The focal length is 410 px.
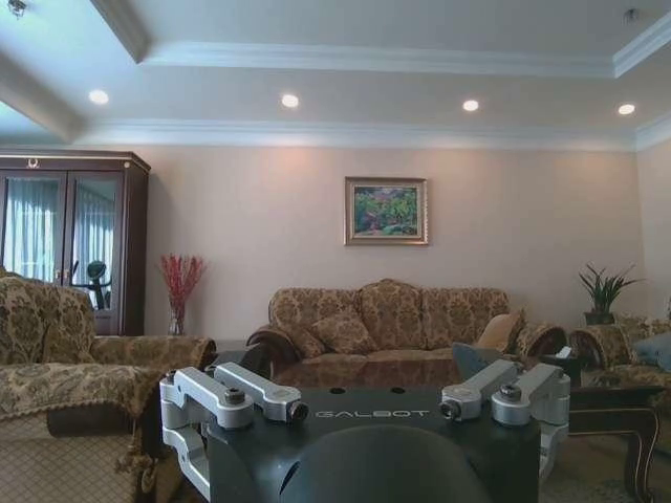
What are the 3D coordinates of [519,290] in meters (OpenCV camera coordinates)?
(1.760, 0.326, 4.004)

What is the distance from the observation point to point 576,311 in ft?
13.20

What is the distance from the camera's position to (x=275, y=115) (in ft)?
12.57

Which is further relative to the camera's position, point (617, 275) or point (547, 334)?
point (617, 275)

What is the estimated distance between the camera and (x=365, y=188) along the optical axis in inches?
156.48

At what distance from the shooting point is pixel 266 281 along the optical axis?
383.8 centimetres

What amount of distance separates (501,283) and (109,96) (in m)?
3.88

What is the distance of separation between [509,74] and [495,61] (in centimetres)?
15.0

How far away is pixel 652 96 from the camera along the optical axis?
3.49 meters

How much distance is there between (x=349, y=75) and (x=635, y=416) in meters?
2.73

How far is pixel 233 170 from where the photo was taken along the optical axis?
3909 millimetres

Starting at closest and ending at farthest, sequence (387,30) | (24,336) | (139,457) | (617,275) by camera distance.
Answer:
(139,457) < (24,336) < (387,30) < (617,275)

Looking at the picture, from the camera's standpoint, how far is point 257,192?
3.91 meters

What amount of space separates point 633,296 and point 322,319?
3.15 m

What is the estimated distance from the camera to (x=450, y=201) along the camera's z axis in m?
4.04

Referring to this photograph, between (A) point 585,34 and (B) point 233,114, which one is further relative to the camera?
(B) point 233,114

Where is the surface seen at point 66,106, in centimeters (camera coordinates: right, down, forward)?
(-237.6, -132.1, 357.4)

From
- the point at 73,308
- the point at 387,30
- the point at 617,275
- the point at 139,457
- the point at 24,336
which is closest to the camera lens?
the point at 139,457

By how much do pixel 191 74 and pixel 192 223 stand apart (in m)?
1.32

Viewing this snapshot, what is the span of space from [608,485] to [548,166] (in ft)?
10.12

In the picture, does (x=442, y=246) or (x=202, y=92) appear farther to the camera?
(x=442, y=246)

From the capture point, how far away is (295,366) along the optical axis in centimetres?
250.6

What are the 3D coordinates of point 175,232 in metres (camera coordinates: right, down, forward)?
(-1.506, -0.233, 3.814)
